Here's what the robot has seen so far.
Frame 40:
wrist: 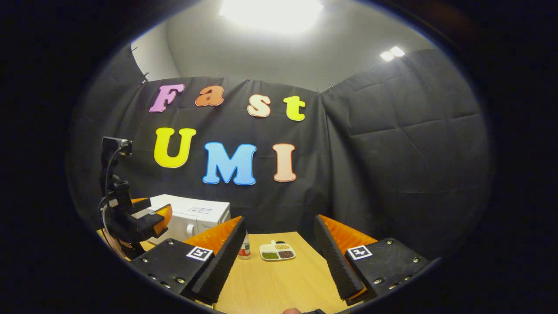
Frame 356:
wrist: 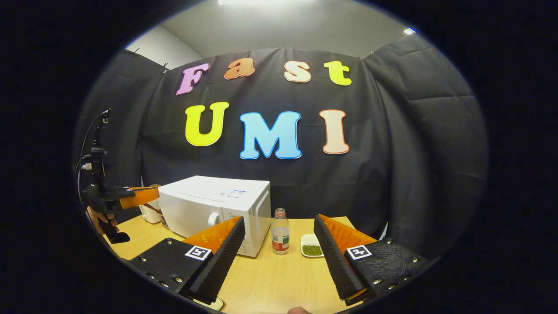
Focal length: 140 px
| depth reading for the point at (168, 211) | 0.381m |
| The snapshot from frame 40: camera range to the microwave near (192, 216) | 0.394m |
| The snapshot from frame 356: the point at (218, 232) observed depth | 0.100m |
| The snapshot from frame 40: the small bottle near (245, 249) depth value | 0.449m |
